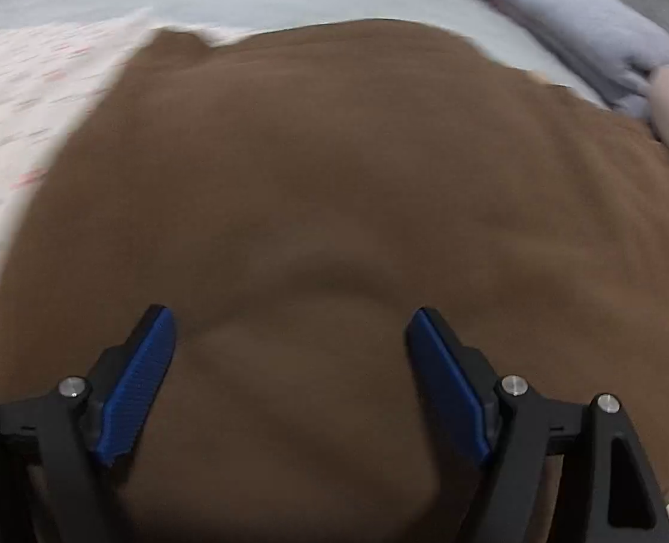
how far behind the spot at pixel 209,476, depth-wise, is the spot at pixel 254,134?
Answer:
70 millimeters
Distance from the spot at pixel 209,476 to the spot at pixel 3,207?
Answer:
190 millimeters
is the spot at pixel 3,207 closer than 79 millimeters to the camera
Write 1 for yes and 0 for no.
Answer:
0
